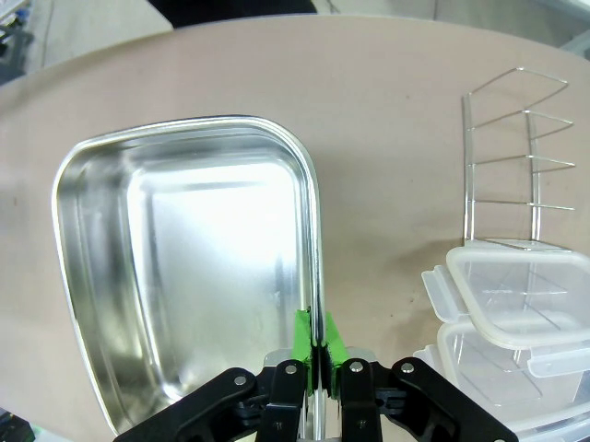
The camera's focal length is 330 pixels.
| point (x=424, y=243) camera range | 31.8 cm |
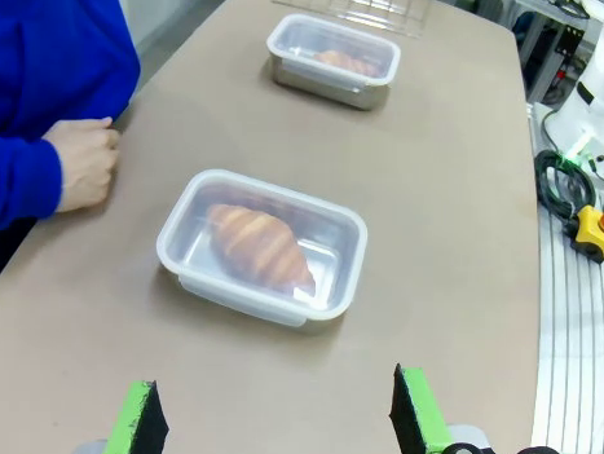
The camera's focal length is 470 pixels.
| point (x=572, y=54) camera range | 170.4 cm |
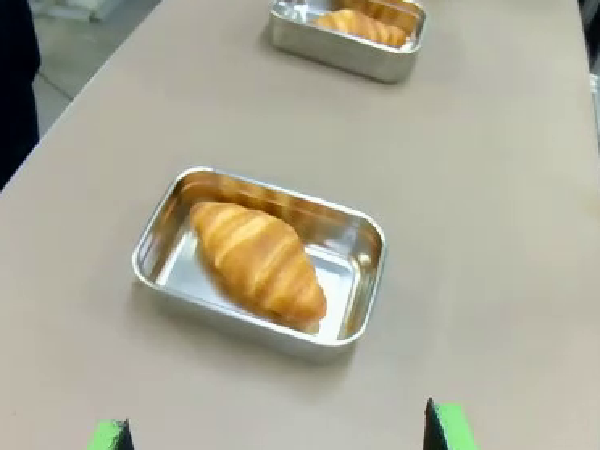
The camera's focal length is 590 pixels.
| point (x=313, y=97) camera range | 65.1 cm |
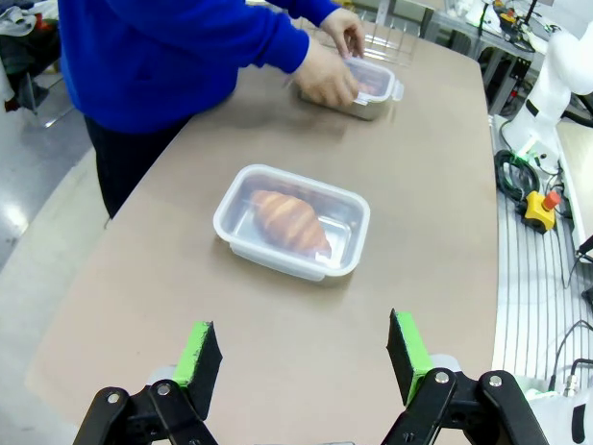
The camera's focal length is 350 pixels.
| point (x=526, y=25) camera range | 145.0 cm |
